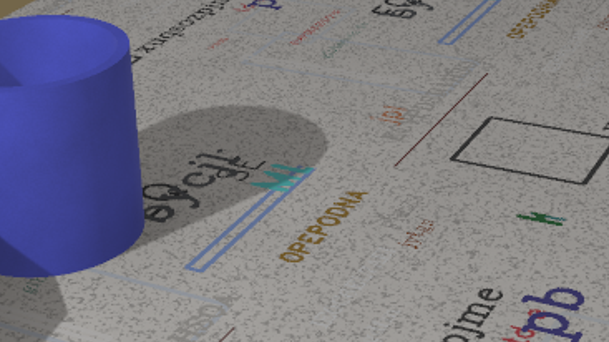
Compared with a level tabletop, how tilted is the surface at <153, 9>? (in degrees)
0
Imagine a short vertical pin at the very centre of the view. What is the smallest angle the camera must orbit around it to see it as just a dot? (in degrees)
63
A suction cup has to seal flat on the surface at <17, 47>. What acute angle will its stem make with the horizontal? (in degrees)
0
